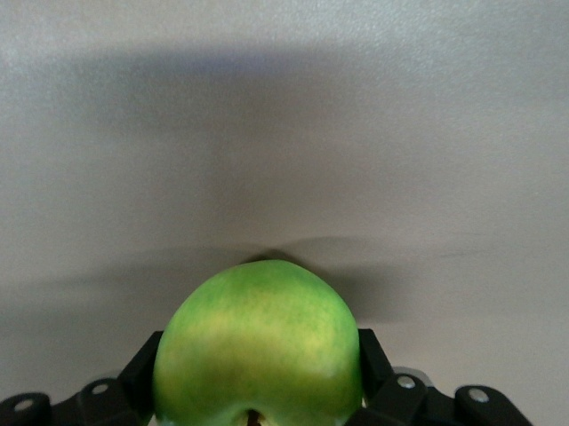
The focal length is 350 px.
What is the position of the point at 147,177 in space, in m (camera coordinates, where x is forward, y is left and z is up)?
(0.148, 0.060, 0.016)

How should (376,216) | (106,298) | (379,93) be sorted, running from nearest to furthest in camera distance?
(379,93)
(376,216)
(106,298)

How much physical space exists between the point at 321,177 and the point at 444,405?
0.299 ft

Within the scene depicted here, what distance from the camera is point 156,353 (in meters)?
0.130

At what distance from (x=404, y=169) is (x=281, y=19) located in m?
0.075

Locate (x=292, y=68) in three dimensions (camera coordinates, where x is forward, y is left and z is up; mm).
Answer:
(129, -2, 55)

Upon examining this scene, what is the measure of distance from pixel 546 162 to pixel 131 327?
0.692 feet

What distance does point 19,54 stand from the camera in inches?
5.10

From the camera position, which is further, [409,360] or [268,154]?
[409,360]

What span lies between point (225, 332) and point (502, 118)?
0.429 ft

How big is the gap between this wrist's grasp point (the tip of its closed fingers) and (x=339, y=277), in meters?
0.047

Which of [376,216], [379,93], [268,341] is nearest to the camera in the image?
[268,341]

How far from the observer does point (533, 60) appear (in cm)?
12.5

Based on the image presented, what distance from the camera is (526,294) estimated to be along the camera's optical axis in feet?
0.546

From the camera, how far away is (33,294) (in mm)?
176

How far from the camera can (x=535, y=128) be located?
134 mm

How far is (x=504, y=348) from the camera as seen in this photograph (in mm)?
181

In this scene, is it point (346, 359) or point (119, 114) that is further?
point (119, 114)

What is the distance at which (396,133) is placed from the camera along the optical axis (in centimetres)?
13.7

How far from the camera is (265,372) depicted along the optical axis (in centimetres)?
10.7

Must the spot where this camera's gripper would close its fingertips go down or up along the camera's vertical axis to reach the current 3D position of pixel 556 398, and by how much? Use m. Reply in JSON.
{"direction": "down", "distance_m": 0.045}

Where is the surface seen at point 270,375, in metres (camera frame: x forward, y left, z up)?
(0.107, 0.005, -0.050)

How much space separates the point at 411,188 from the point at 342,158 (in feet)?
0.107

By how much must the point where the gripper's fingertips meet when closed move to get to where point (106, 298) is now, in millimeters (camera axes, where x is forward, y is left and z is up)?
(12, 82, 16)

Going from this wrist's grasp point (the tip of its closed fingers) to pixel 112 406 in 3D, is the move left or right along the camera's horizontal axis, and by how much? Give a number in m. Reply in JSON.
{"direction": "left", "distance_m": 0.039}

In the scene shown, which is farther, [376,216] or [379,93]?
[376,216]

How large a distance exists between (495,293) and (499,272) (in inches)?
0.49
